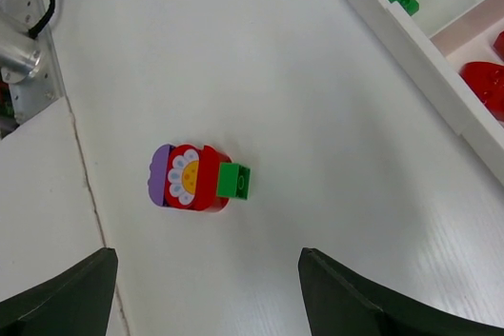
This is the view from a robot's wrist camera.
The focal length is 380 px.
> With 42 centimeters more along my pointing direction, would I still be short of the white tray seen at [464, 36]?
no
> Test item: indicate whether the attached green brick seen at [232, 182] is located left or right of the gripper.
right
> Give the lateral move that would center the gripper on the white tray. In cm, please. No need to be exact.
19 centimeters right
> Depth to the attached green brick seen at [232, 182], please. In cm, please. No need to be exact.
34 centimeters
